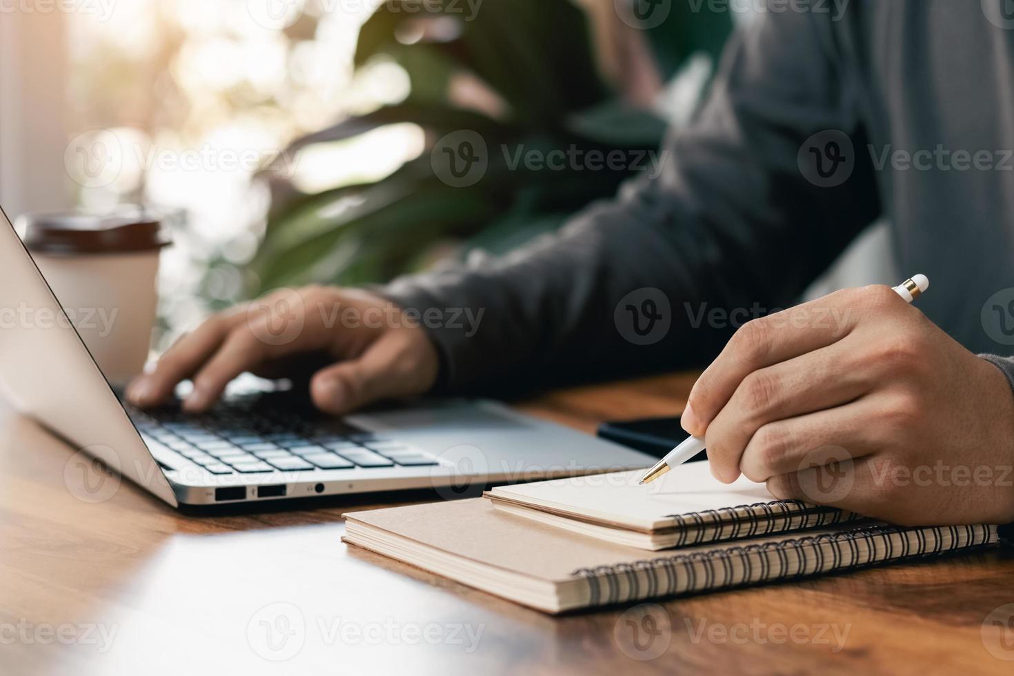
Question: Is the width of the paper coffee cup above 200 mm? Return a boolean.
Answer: false

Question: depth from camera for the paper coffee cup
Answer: 909 mm

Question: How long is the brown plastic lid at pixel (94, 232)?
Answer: 81 mm

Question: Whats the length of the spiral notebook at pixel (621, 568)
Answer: 240 mm

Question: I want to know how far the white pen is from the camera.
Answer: 632 mm

